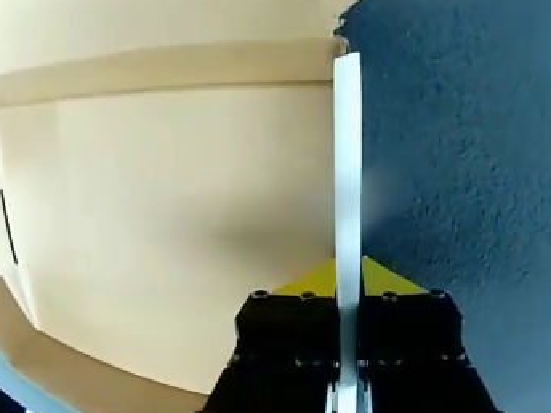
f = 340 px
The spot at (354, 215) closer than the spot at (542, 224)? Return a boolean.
True
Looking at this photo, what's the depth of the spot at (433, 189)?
9.9 centimetres
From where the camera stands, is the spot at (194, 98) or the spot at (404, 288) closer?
The spot at (404, 288)
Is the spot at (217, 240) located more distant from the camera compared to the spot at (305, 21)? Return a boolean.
True
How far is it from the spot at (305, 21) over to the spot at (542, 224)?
11.0 centimetres
